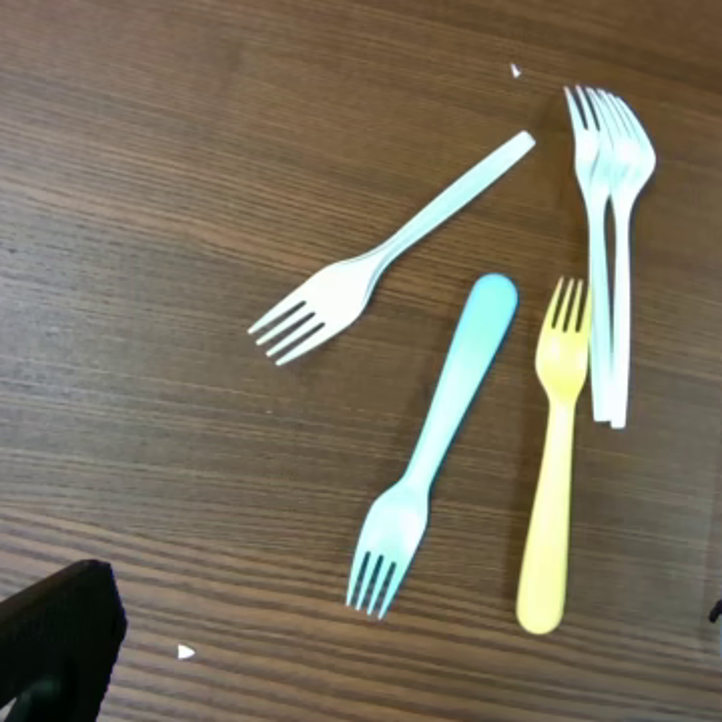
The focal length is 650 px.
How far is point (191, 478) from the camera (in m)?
0.269
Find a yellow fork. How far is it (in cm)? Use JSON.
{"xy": [562, 341], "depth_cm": 30.5}
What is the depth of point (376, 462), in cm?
28.5
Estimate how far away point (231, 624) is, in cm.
26.6
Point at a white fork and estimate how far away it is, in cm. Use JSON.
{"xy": [321, 307], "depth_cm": 28.5}
